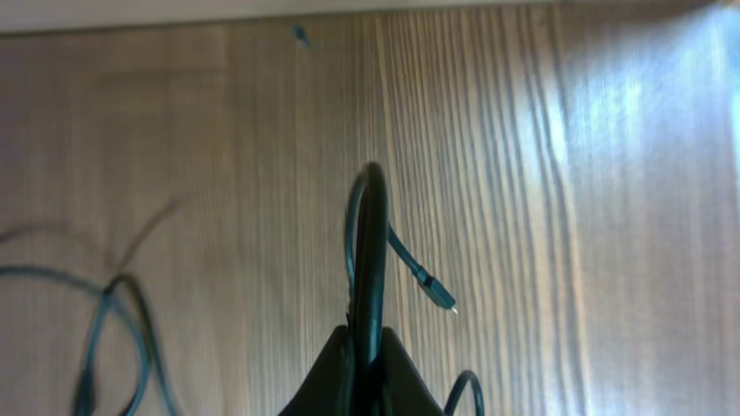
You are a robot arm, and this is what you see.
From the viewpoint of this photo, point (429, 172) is 294 millimetres away.
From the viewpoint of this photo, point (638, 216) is 299 millimetres away.
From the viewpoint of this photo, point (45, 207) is 282 millimetres away.
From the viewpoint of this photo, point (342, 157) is 292 millimetres away.
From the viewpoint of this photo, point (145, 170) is 286 millimetres away.
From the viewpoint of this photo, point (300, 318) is 287 millimetres away.
